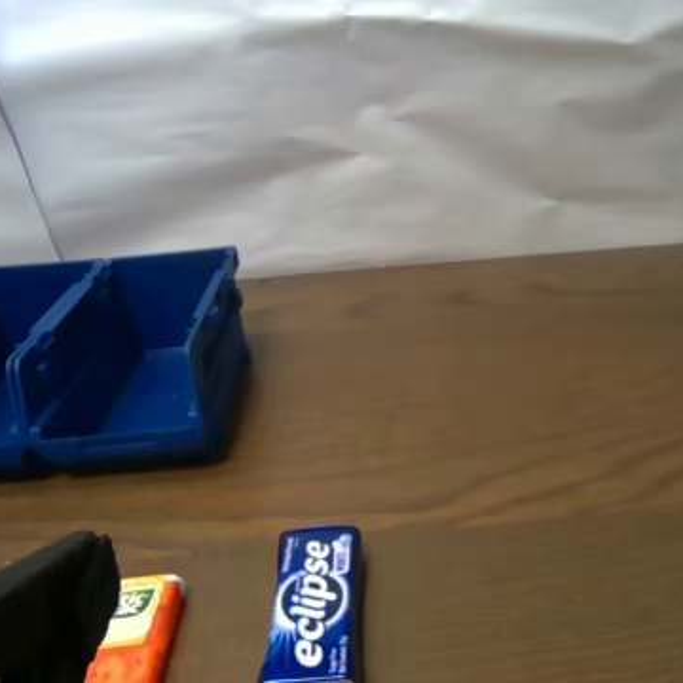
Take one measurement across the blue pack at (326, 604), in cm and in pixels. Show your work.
Actual span ≈ 3.6 cm
Opposite edges: (274, 604), (363, 604)
Span in the image = 363 - 274 = 89 px
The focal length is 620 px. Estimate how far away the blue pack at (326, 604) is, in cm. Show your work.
Depth = focal length · actual span / span in the image = 620 · 3.6 / 89 = 25.1 cm
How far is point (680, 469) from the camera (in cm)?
35.3
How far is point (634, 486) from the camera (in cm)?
34.3
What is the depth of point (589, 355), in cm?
46.4
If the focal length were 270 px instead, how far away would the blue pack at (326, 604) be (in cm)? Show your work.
Depth = focal length · actual span / span in the image = 270 · 3.6 / 89 = 10.9 cm
